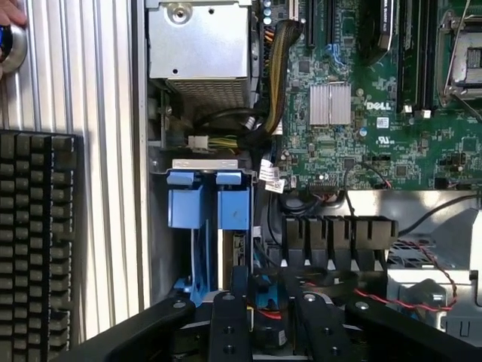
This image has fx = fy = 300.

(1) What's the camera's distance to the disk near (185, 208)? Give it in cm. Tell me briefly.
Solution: Somewhere near 20.3 cm.
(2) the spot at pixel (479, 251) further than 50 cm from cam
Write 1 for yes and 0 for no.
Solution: 0
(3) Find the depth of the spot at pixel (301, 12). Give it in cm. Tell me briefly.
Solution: Roughly 31.6 cm.
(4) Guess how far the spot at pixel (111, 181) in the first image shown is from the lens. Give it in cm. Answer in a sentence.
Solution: That's 37.1 cm.
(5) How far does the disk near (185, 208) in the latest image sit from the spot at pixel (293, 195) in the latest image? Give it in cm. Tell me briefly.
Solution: 16.9 cm
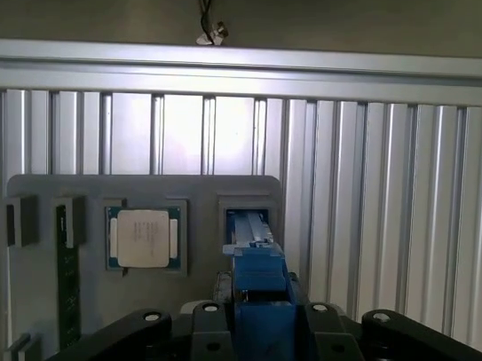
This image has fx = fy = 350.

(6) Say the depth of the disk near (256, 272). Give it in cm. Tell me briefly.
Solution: Estimated at 12.6 cm.
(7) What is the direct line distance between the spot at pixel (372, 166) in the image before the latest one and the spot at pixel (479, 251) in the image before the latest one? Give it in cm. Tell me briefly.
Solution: Just about 12.4 cm.
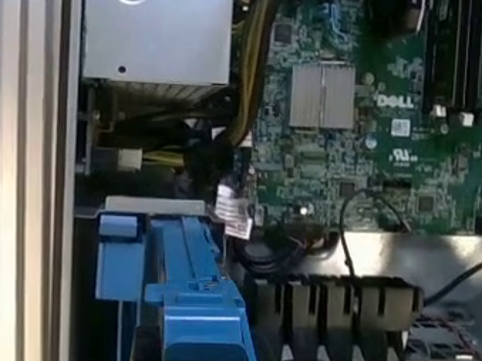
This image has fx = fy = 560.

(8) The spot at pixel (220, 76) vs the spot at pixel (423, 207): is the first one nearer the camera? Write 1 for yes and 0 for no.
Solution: 1
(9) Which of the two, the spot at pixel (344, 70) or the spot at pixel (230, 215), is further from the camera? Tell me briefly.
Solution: The spot at pixel (344, 70), I'd say.
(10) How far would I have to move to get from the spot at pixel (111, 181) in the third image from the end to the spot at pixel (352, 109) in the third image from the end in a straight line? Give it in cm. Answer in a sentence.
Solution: I'd say 30.0 cm.
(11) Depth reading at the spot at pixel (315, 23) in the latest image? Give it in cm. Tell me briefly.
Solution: Somewhere near 39.7 cm.
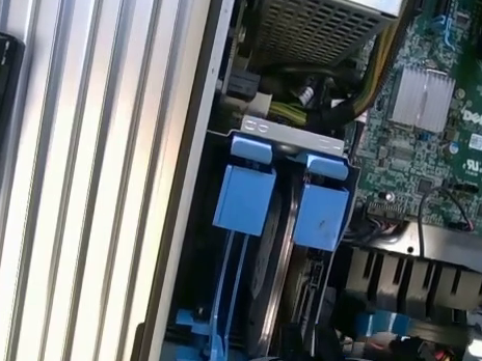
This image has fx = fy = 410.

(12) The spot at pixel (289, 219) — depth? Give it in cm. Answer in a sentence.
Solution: It's about 18.2 cm away.
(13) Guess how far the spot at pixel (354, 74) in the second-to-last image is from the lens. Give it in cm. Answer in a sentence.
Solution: The spot at pixel (354, 74) in the second-to-last image sits about 39.4 cm away.
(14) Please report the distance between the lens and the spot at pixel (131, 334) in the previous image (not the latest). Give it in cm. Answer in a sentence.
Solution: The camera is 28.5 cm from the spot at pixel (131, 334) in the previous image (not the latest).
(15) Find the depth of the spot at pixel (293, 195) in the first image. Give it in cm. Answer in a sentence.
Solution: That's 34.0 cm.
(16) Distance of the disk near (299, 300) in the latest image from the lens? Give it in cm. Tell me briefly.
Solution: Approximately 18.0 cm.
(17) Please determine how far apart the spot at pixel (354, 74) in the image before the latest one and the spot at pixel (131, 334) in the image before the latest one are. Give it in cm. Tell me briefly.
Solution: Around 22.9 cm, point to point.
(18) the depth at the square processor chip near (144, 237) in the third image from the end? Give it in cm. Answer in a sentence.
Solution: The depth is 25.0 cm.
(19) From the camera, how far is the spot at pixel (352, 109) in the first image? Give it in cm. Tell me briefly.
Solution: 32.8 cm or so.
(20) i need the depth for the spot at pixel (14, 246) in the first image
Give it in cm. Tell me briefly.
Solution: Looks like 34.5 cm.
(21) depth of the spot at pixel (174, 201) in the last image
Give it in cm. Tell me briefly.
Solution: Roughly 15.6 cm.
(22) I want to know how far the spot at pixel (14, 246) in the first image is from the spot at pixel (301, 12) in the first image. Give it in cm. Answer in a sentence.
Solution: It's about 42.0 cm.
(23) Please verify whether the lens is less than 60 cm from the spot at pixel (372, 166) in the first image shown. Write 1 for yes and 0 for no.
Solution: 1
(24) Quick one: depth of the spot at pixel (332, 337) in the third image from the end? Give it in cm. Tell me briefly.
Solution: Somewhere near 9.0 cm.
